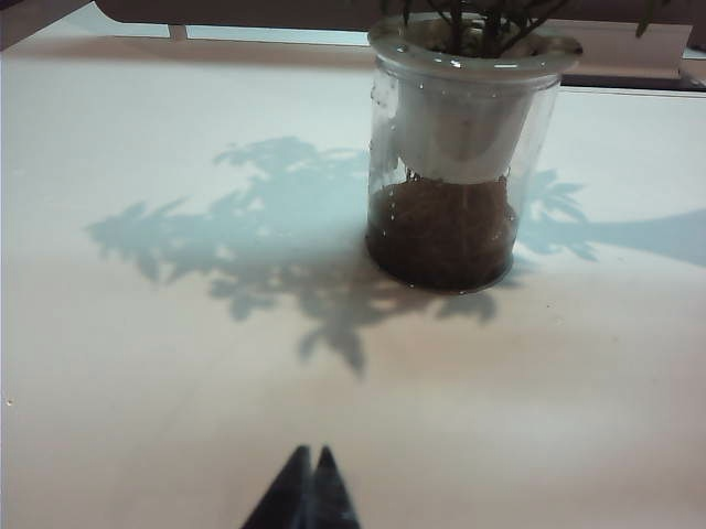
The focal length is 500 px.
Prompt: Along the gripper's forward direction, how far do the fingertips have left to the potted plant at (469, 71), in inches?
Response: About 7.1 in, forward only.

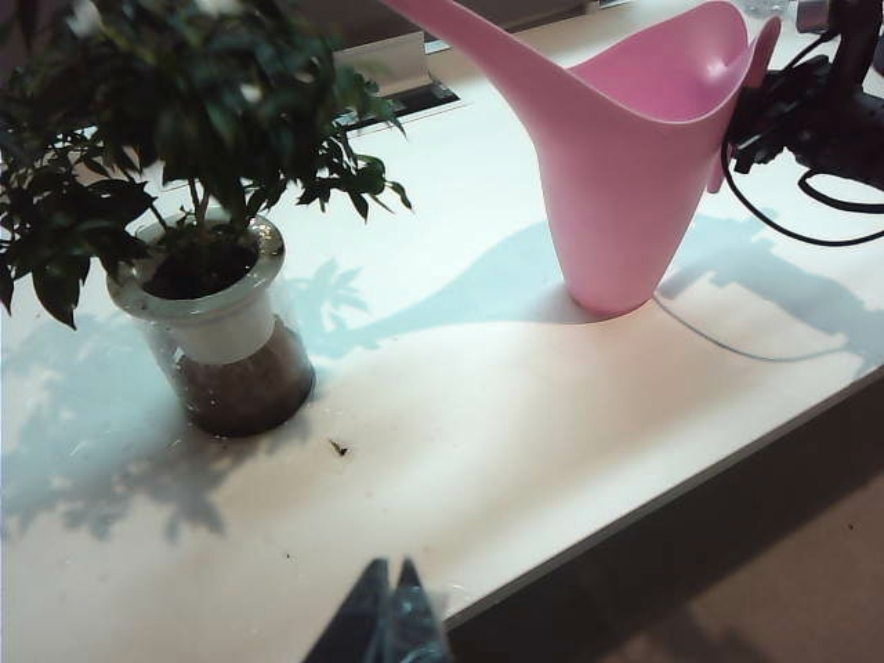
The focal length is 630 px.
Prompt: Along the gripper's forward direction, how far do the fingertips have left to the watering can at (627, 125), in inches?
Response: About 13.7 in, forward only.

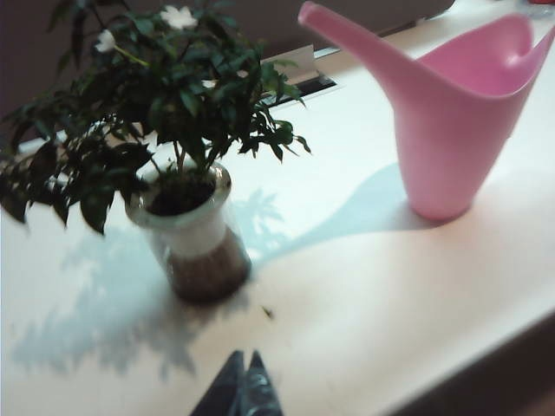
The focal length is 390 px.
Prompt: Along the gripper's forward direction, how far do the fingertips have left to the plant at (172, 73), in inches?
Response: About 10.7 in, forward only.

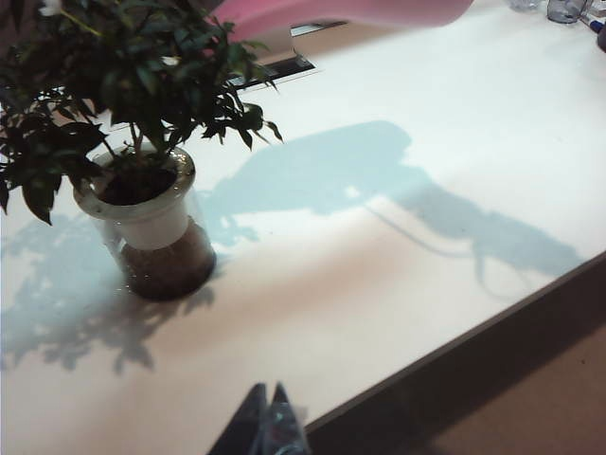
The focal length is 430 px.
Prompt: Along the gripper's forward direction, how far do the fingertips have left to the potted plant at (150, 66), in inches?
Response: About 10.9 in, forward only.

